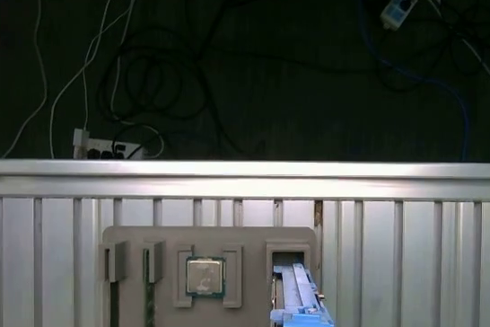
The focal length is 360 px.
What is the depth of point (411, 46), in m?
1.174
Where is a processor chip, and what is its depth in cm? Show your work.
Pixel: (205, 273)
Edge pixels: (205, 257), (205, 296)
Size in pixels = 296 − 257 = 39 px
Real size ≈ 3.6 cm
Depth = focal length × real size / size in pixels = 360 × 3.6 / 39 = 33.2 cm
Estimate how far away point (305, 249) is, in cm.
31.3
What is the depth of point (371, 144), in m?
1.180
